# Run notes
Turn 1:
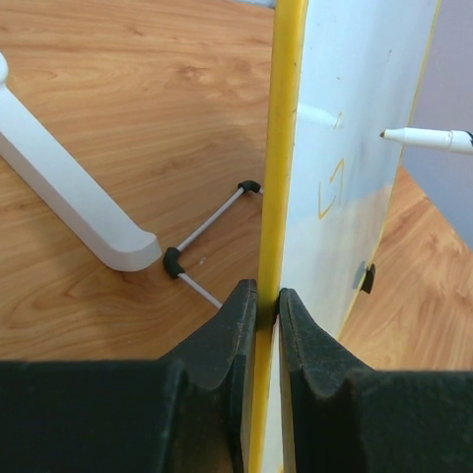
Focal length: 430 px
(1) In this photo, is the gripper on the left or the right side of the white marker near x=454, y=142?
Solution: left
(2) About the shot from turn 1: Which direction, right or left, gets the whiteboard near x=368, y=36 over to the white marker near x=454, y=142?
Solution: right
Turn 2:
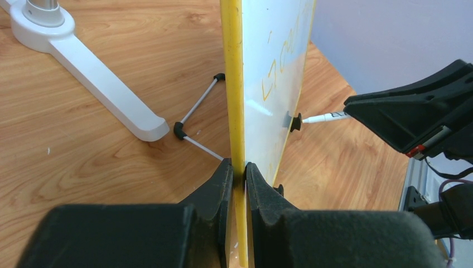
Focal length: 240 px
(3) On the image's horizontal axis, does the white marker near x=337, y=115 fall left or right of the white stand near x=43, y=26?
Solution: right
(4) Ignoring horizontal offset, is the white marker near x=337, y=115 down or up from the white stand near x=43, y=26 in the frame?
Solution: down
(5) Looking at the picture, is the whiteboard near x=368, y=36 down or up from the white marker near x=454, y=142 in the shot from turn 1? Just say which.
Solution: up
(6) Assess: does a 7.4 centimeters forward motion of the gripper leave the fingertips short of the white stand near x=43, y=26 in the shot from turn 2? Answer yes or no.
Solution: yes
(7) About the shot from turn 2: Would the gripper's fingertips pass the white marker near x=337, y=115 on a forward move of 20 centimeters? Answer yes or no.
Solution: yes
